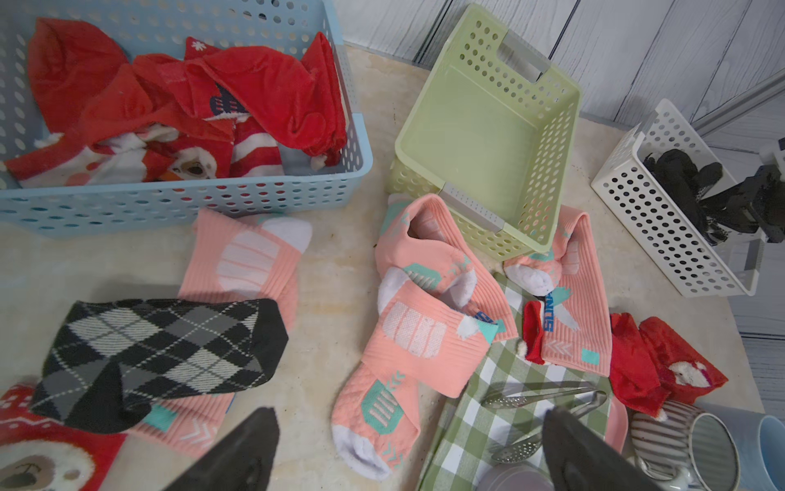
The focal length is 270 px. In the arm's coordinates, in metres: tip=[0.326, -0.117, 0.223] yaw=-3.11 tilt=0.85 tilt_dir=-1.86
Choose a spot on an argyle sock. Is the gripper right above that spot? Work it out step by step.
Argyle sock: pixel (161, 352)
Spot straight below the gripper: (332, 379)
Error right in the picture ≈ -0.139 m
Error up in the picture ≈ 0.022 m
Picture right, in the arm's axes = (cos(yaw), sin(yaw)) = (cos(-3.11), sin(-3.11)) = (-1.000, -0.032)
Picture up, in the arm's axes = (-sin(yaw), cos(yaw)) = (0.032, -1.000)
Move = error right × picture right + error up × picture up = -0.139 × (-1.000, -0.032) + 0.022 × (0.032, -1.000) = (0.140, -0.018) m
New position = tip + move = (0.326, -0.117) + (0.140, -0.018) = (0.466, -0.135) m
Distance to move = √(0.140² + (-0.018)²) = 0.141 m
Lined up (within 0.02 m)? 0.141 ≥ 0.02, so no
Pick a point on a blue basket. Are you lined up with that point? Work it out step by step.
Blue basket: pixel (170, 208)
Spot straight below the gripper: (332, 379)
Error right in the picture ≈ -0.155 m
Error up in the picture ≈ 0.135 m
Picture right, in the arm's axes = (cos(yaw), sin(yaw)) = (cos(-3.11), sin(-3.11)) = (-1.000, -0.032)
Picture up, in the arm's axes = (-sin(yaw), cos(yaw)) = (0.032, -1.000)
Move = error right × picture right + error up × picture up = -0.155 × (-1.000, -0.032) + 0.135 × (0.032, -1.000) = (0.159, -0.130) m
New position = tip + move = (0.326, -0.117) + (0.159, -0.130) = (0.485, -0.247) m
Distance to move = √(0.159² + (-0.130)²) = 0.205 m
Lined up (within 0.02 m)? 0.205 ≥ 0.02, so no
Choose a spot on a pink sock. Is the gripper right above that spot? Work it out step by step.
Pink sock: pixel (250, 258)
Spot straight below the gripper: (332, 379)
Error right in the picture ≈ -0.084 m
Error up in the picture ≈ 0.096 m
Picture right, in the arm's axes = (cos(yaw), sin(yaw)) = (cos(-3.11), sin(-3.11)) = (-1.000, -0.032)
Picture up, in the arm's axes = (-sin(yaw), cos(yaw)) = (0.032, -1.000)
Move = error right × picture right + error up × picture up = -0.084 × (-1.000, -0.032) + 0.096 × (0.032, -1.000) = (0.087, -0.093) m
New position = tip + move = (0.326, -0.117) + (0.087, -0.093) = (0.413, -0.210) m
Distance to move = √(0.087² + (-0.093)²) = 0.127 m
Lined up (within 0.02 m)? 0.127 ≥ 0.02, so no
